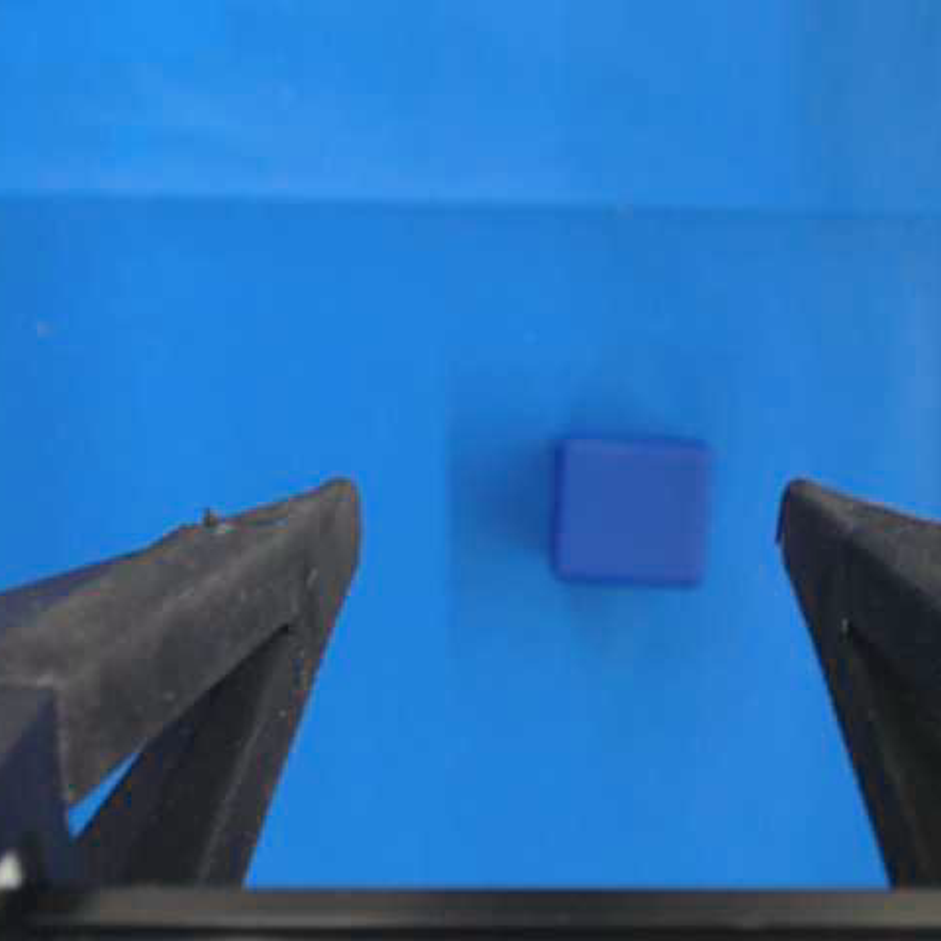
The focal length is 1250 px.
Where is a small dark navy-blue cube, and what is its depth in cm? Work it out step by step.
Location: (632, 508)
Edges: (552, 507), (711, 513)
Apparent span = √((711 - 552)² + (513 - 507)²) = 159 px
Actual span ≈ 4.1 cm
Distance = focal length · actual span / apparent span = 1250 · 4.1 / 159 = 32.2 cm
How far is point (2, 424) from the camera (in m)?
0.35
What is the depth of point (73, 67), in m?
0.35
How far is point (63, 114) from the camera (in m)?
0.35
